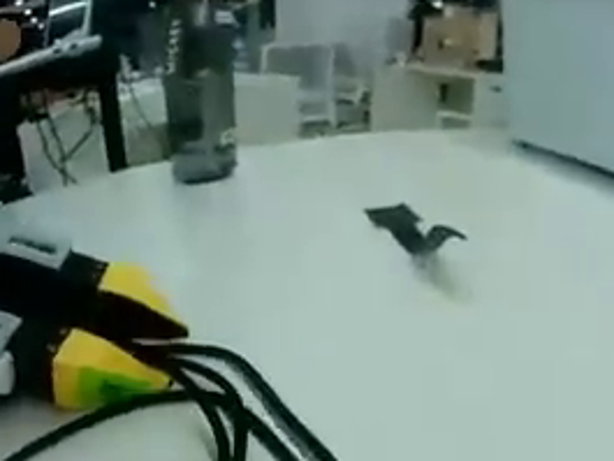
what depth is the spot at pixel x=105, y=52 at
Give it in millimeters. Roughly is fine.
713

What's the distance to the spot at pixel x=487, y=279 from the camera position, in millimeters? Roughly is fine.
276

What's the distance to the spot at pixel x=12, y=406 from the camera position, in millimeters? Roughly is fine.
190

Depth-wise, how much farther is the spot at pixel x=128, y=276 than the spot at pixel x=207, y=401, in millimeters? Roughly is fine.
42

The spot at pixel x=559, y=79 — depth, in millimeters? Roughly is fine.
583

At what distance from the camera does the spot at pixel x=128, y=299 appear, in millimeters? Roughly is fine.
210

